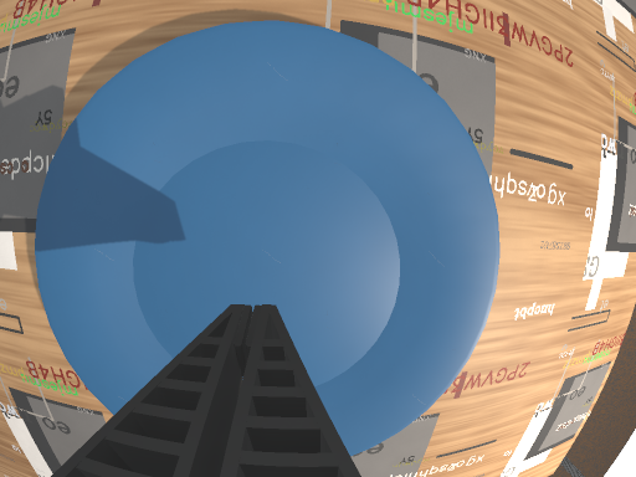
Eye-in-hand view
From the lens, the spot at pixel (286, 363) is about 0.077 m away.
The real-world distance between the spot at pixel (617, 179) and the plate @ (272, 215) is approximately 0.259 m.
Along the camera's viewing axis, the plate @ (272, 215) is 0.143 m out.
Measured from the camera, the farther of the spot at pixel (617, 179) and the spot at pixel (25, 158) is the spot at pixel (617, 179).
Comparing the spot at pixel (165, 195) with the spot at pixel (362, 308), the nearer to the camera is the spot at pixel (165, 195).
The depth at the spot at pixel (121, 352) is 0.139 m.
Straight-line distance, the spot at pixel (25, 158) to the spot at pixel (121, 352): 0.116 m.
Going straight from the spot at pixel (286, 363) to the spot at pixel (447, 101) covers 0.143 m.
